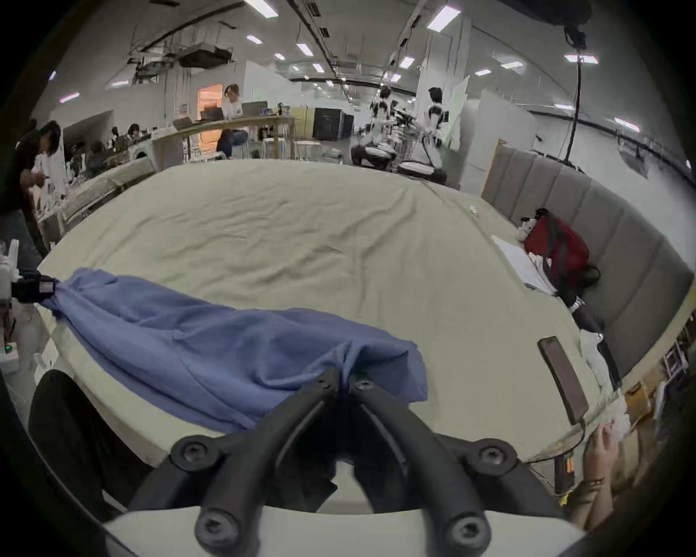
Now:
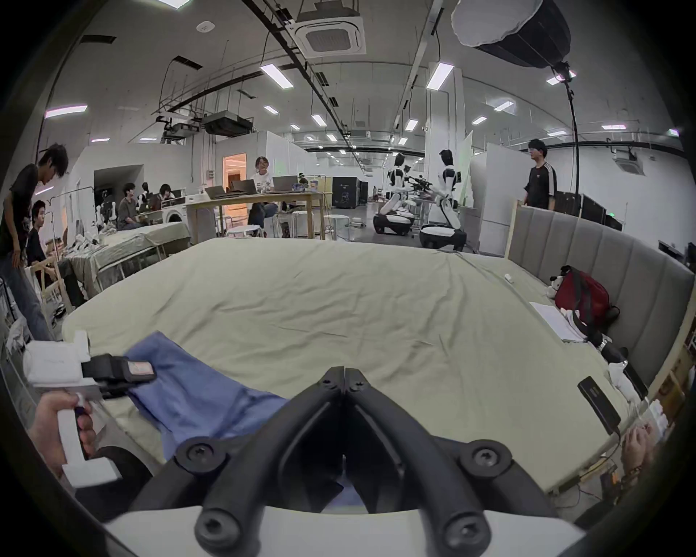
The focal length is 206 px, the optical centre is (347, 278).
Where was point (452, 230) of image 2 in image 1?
[433, 168]
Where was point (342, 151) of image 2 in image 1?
[329, 83]
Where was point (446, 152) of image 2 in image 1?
[435, 90]
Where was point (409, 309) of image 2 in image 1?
[334, 216]
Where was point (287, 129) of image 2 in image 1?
[270, 58]
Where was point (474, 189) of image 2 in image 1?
[462, 133]
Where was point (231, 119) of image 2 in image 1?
[208, 51]
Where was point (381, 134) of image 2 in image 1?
[374, 69]
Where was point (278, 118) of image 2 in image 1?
[261, 47]
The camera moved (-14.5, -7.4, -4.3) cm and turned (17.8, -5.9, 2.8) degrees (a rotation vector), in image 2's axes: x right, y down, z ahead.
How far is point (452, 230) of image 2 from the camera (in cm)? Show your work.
Same point in image 1: (433, 168)
Lens distortion: too large to triangulate
Estimated depth ~ 277.3 cm
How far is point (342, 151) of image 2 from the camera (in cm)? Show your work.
Same point in image 1: (329, 83)
Lens distortion: too large to triangulate
Estimated depth ~ 743.9 cm
